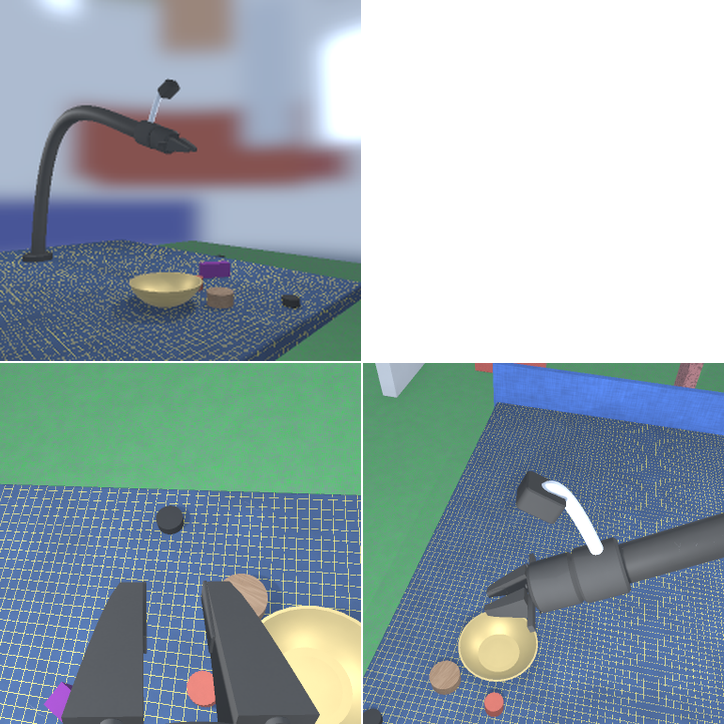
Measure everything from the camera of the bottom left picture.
Between pixel (111, 443) and the cap at (202, 689), the one more in the foreground is the cap at (202, 689).
Between pixel (187, 474) and the bowl at (339, 665), the one more in the foreground is the bowl at (339, 665).
Between pixel (158, 521) and pixel (349, 723), the one more in the foreground is pixel (349, 723).
